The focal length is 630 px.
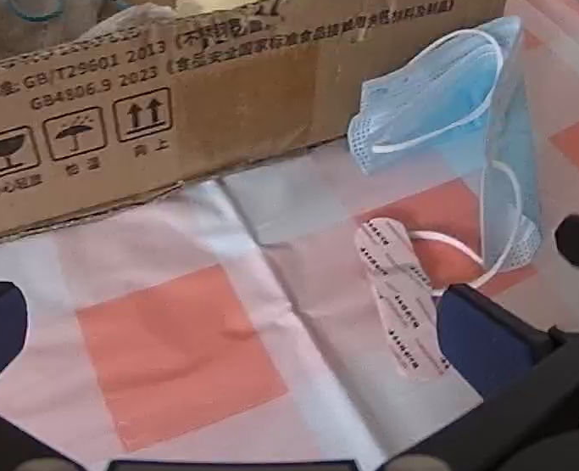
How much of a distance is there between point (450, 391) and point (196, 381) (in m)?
0.083

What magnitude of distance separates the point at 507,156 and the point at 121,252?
151mm

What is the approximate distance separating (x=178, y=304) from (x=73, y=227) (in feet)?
0.174

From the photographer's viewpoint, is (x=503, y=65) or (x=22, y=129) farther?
(x=503, y=65)

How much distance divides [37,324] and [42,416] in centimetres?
3.5

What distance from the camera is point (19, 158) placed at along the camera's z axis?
195 millimetres

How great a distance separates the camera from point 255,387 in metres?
0.199

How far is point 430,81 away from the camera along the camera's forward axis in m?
0.240

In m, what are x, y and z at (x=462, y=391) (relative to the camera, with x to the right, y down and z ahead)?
(0.058, 0.053, 0.202)

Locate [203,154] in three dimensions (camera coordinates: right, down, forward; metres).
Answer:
(-0.033, -0.030, 0.236)

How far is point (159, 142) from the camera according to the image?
0.220 m

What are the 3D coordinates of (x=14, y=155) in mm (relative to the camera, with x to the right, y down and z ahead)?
(-90, -25, 194)

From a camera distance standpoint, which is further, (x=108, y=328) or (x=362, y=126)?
(x=362, y=126)

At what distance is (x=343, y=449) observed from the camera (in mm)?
188

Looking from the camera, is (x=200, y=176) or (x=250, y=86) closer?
(x=250, y=86)

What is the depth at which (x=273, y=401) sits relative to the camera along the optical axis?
0.644 feet

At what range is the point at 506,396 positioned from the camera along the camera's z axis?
0.261ft

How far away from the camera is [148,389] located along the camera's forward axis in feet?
0.640

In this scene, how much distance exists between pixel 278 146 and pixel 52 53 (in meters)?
0.104

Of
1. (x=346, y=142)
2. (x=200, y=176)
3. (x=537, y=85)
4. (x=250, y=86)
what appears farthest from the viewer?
(x=537, y=85)

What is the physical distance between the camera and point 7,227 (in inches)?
8.54

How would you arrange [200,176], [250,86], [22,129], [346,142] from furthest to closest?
[346,142] → [200,176] → [250,86] → [22,129]

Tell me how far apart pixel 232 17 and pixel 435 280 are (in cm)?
11.8
